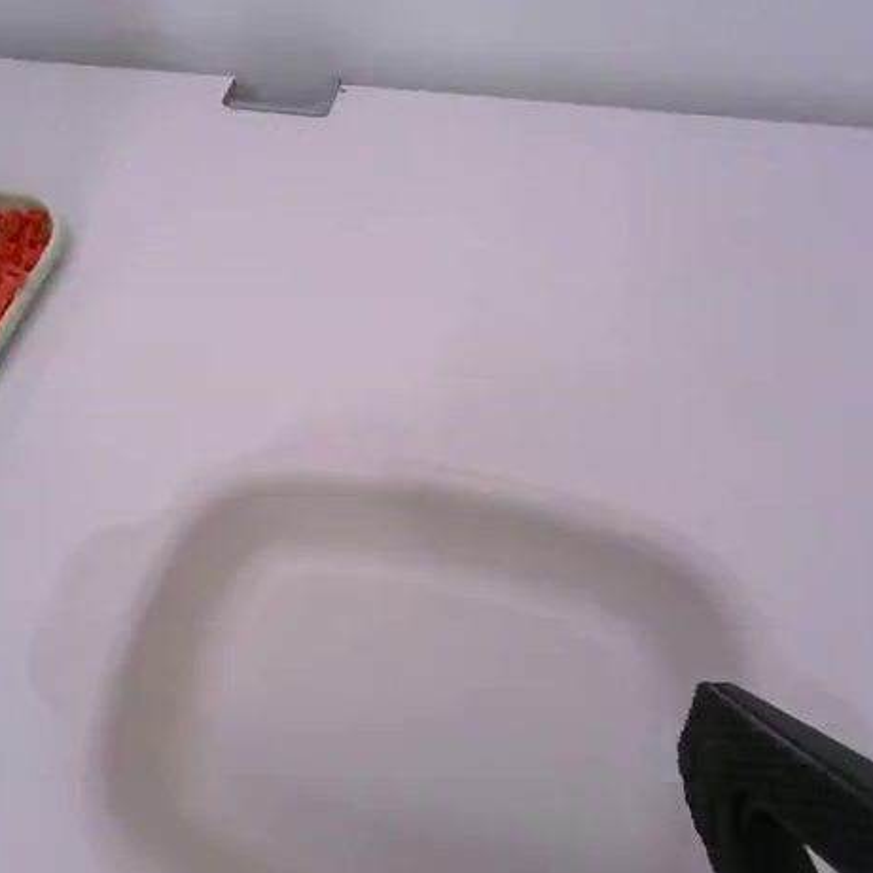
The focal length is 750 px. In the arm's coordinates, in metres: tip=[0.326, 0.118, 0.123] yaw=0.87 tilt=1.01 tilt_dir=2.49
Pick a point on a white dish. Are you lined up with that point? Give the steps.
White dish: at (423, 637)
Spot straight below the gripper: (380, 838)
Error right in the picture ~ 0.017 m
Error up in the picture ~ 0.063 m
Picture right, in the arm's axes = (cos(yaw), sin(yaw)) = (cos(0.87), sin(0.87)) = (0.645, 0.764)
Picture up, in the arm's axes = (-sin(yaw), cos(yaw)) = (-0.764, 0.645)
Move = error right * picture right + error up * picture up = 0.017 * (0.645, 0.764) + 0.063 * (-0.764, 0.645) = (-0.037, 0.054) m
Goal = tip + move = (0.326, 0.118) + (-0.037, 0.054) = (0.289, 0.172) m
Length of the move = sqrt((-0.037)**2 + 0.054**2) = 0.065 m
Lined up (within 0.02 m)? 0.065 >= 0.02, so no
